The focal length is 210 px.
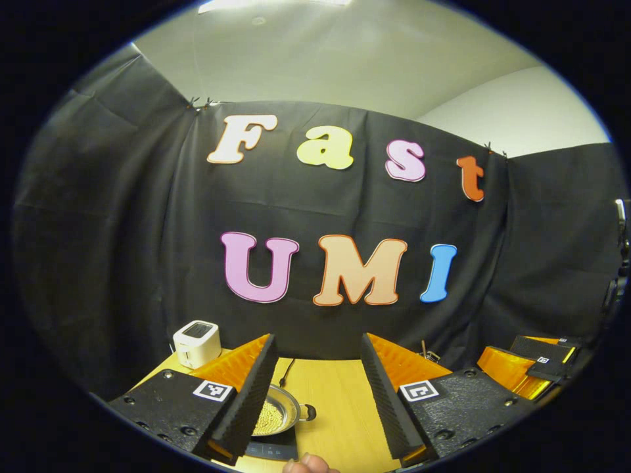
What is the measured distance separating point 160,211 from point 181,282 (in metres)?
0.36

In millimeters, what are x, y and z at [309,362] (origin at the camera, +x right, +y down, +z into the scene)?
(-28, 608, 747)

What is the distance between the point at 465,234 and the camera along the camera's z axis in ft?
2.52

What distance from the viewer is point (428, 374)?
74 millimetres

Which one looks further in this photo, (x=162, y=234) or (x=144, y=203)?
(x=162, y=234)

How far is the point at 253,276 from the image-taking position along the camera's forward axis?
0.76m

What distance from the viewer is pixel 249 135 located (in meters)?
0.78

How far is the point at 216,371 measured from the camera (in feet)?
0.26

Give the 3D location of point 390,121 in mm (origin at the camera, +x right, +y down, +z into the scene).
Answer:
(333, -594, 779)

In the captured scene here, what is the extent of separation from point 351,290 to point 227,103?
1.15m

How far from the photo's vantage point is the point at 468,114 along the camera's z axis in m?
1.02

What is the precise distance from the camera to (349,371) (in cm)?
68.8

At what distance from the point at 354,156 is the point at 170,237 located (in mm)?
850

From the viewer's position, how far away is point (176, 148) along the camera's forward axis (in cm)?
74.4

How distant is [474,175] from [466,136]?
2.173ft

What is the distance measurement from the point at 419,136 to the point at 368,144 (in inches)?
10.68

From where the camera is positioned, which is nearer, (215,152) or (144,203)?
(144,203)

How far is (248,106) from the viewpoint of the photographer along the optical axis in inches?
30.93

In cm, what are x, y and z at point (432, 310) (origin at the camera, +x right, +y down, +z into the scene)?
(51.8, 37.1, 77.3)

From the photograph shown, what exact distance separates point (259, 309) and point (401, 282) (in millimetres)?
575
